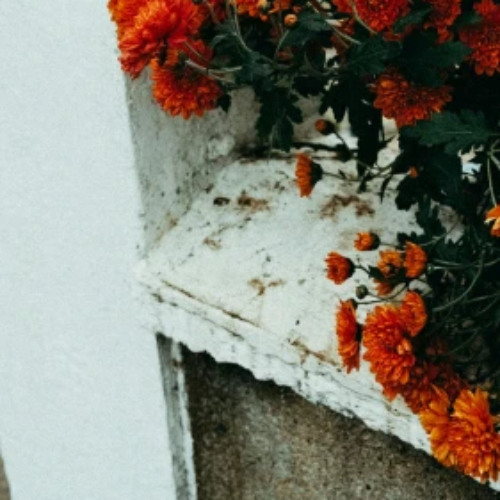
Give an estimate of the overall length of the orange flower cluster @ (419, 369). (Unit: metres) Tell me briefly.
Along its longest axis, the orange flower cluster @ (419, 369) measures 0.172 metres.
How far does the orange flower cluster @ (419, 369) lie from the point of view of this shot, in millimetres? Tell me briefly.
From where the picture was taken, the orange flower cluster @ (419, 369) is about 1272 millimetres away.
